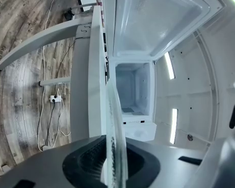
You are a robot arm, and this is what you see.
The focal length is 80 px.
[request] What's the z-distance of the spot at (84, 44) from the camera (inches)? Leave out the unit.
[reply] 6
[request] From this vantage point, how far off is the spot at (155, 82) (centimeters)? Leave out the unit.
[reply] 37
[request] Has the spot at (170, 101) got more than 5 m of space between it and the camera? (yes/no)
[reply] no
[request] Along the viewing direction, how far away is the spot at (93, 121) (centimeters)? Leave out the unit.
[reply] 11
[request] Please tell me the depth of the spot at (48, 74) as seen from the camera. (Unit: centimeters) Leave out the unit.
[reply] 70
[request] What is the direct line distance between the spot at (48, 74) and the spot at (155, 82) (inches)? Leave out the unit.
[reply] 42
